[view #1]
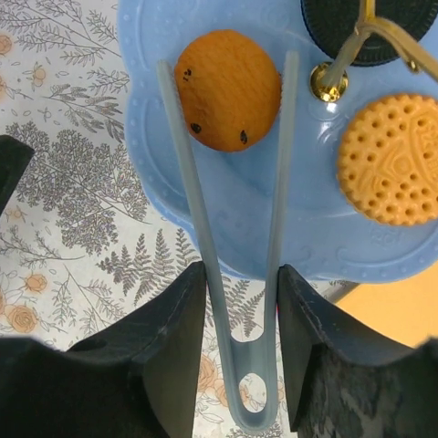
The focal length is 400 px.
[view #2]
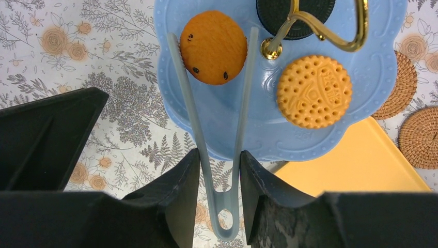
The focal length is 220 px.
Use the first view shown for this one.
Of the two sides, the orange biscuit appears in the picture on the right.
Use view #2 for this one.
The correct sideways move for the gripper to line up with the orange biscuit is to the right.
